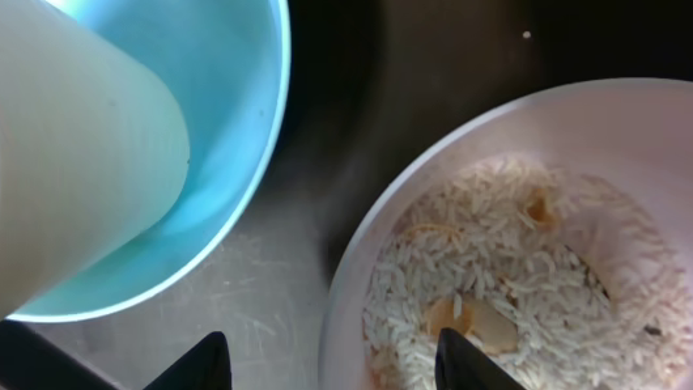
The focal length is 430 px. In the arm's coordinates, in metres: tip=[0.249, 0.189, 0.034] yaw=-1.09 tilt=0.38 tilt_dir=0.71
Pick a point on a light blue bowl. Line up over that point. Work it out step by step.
Light blue bowl: pixel (202, 29)
Going straight down, the gripper lands at: (337, 311)
Gap right in the picture ≈ -0.042 m
Gap up in the picture ≈ 0.090 m
Picture right, in the arm's axes = (cos(yaw), sin(yaw)) = (cos(-1.09), sin(-1.09)) = (0.462, -0.887)
Picture up, in the arm's axes = (-sin(yaw), cos(yaw)) = (0.887, 0.462)
Move = gap right × picture right + gap up × picture up = -0.042 × (0.462, -0.887) + 0.090 × (0.887, 0.462) = (0.060, 0.079) m
New position = tip + move = (0.249, 0.189) + (0.060, 0.079) = (0.309, 0.268) m
Distance to move = √(0.060² + 0.079²) = 0.099 m
Lined up to begin with (within 0.02 m)? 0.099 ≥ 0.02, so no
